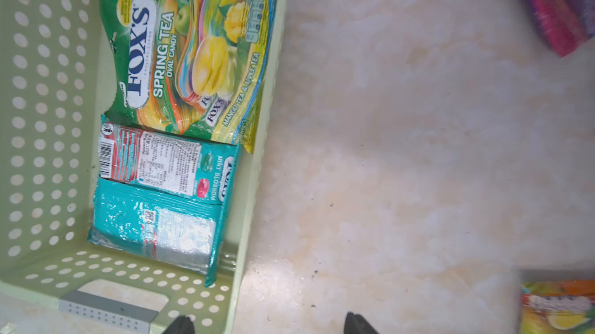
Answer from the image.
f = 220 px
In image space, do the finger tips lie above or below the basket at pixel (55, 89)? The finger tips appear below the basket at pixel (55, 89) in the 2D image.
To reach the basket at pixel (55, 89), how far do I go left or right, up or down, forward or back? I'd say 19.9 centimeters left, 7.5 centimeters up and 15.9 centimeters forward.
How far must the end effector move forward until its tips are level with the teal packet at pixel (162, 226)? About 12.4 centimeters along the axis.
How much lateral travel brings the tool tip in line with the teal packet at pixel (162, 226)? Roughly 11.1 centimeters left for the teal packet at pixel (162, 226).
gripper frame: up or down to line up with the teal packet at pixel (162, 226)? For pointing at the teal packet at pixel (162, 226), the required vertical shift in the gripper frame is down.
